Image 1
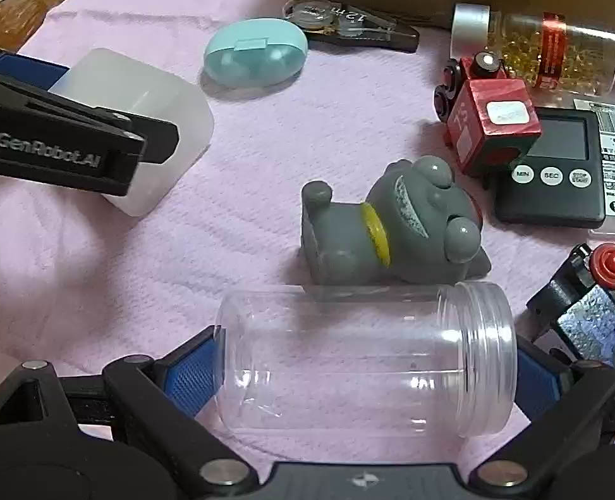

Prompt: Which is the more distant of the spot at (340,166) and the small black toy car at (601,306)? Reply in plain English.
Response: Looks like the spot at (340,166).

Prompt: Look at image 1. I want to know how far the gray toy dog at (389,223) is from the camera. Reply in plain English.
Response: 163 mm, roughly.

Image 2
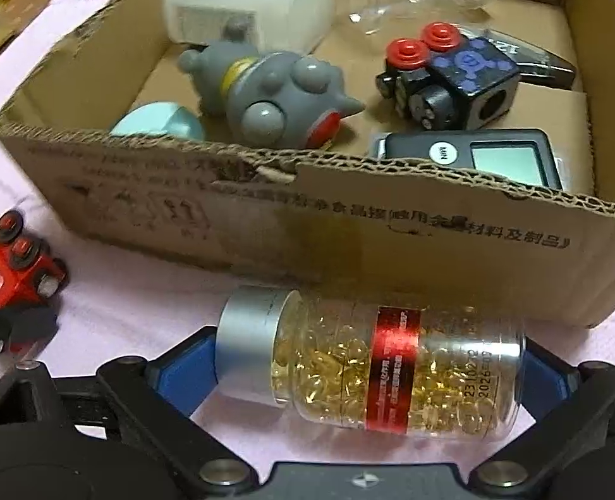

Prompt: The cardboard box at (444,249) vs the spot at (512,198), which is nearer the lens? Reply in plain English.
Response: Closer: the spot at (512,198)

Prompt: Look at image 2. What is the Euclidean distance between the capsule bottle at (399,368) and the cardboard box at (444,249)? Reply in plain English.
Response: Around 37 mm.

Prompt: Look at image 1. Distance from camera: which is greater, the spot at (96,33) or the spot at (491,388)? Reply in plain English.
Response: The spot at (96,33), I'd say.

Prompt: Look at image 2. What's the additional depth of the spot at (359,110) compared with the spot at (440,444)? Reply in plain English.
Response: 46 mm.

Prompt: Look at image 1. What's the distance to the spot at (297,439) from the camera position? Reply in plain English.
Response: Somewhere near 163 mm.

